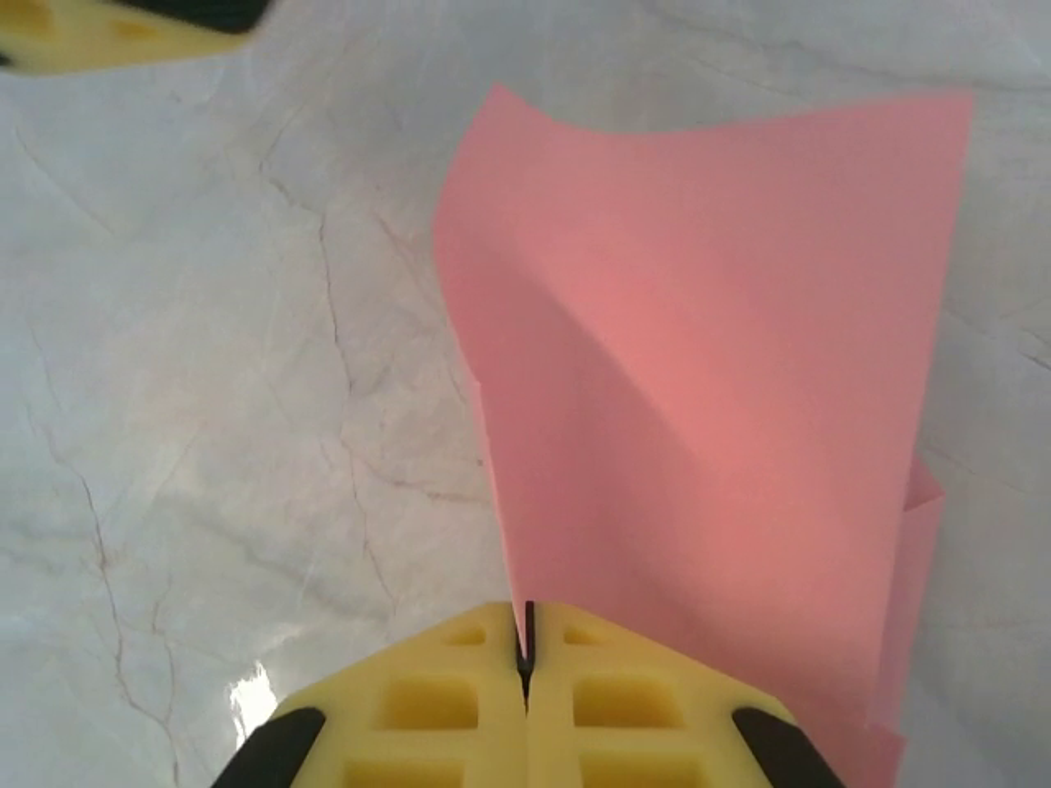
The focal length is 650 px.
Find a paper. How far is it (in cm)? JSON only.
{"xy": [695, 312], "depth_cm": 13.2}
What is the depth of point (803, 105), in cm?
16.2
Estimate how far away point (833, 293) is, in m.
0.129
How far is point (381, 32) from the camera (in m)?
0.218
